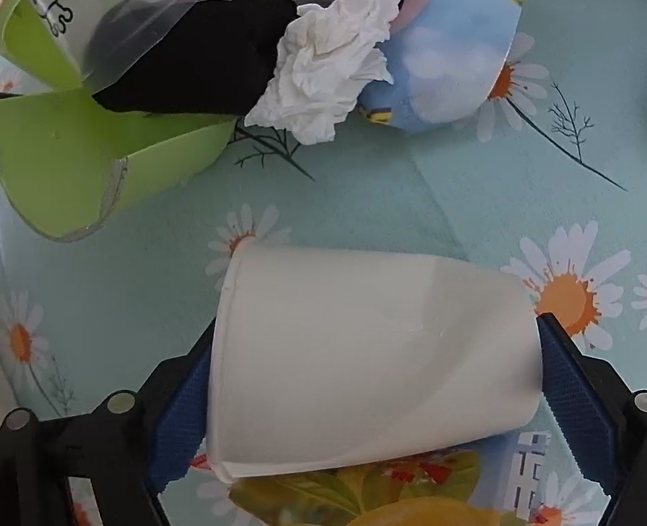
Give the 3D distance separating the blue sky-printed paper cup near (454, 55) and the spot at pixel (481, 74). Answer in cm. Leave out the unit.
=> 1.2
I'd like to know which is nearer the camera: the blue sky-printed paper cup near (454, 55) or the white paper cup near (368, 367).
=> white paper cup
The spot at pixel (241, 374) and the white paper cup near (368, 367): distance, in cm? Leave out the unit.
=> 3.2
What depth does the camera see the spot at pixel (481, 74) at, in cm? Leave out the unit.
=> 12.5
Depth estimate for the spot at pixel (410, 118), please. Answer in cm. Leave out the unit.
=> 13.8
Camera-to-spot at pixel (410, 508) range, in cm? Leave out the unit.
=> 9.8
Camera distance of the spot at pixel (81, 193), in cm? Leave out the unit.
=> 11.8
What distance is the spot at pixel (456, 313) from the camera at, in cm? Leave out the unit.
=> 10.7
